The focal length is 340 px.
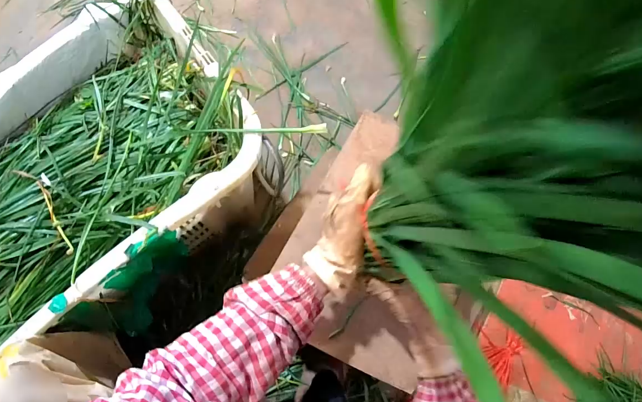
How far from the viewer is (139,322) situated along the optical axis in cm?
53.5

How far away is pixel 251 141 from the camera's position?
0.415 meters

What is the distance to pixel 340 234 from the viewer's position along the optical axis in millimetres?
327

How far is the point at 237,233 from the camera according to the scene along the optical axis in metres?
0.683

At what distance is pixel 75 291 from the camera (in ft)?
1.100

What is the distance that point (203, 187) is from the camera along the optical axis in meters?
0.393

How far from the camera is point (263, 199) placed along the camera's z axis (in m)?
0.739
